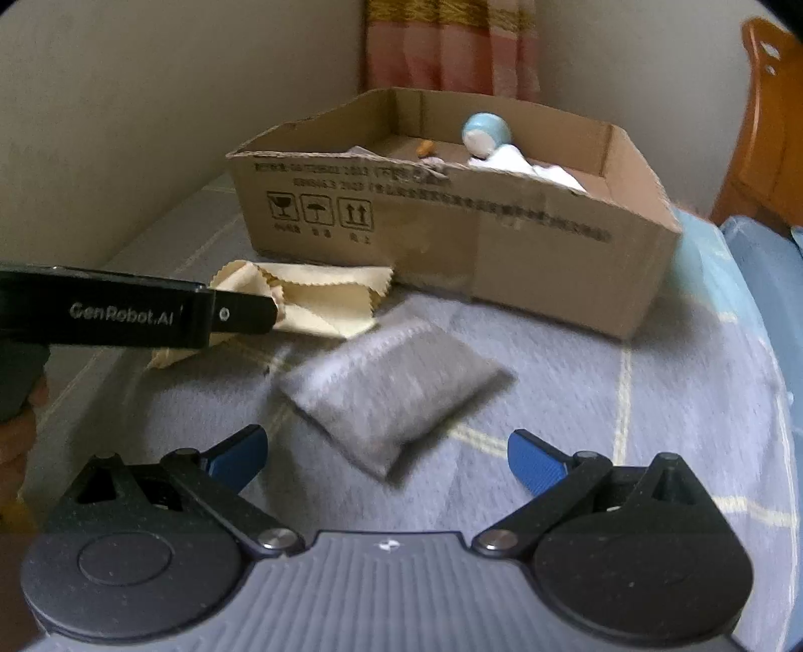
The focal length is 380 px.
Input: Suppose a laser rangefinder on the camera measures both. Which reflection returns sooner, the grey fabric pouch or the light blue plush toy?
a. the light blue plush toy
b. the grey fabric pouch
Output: b. the grey fabric pouch
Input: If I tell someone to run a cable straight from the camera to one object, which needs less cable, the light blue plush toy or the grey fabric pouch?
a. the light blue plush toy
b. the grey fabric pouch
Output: b. the grey fabric pouch
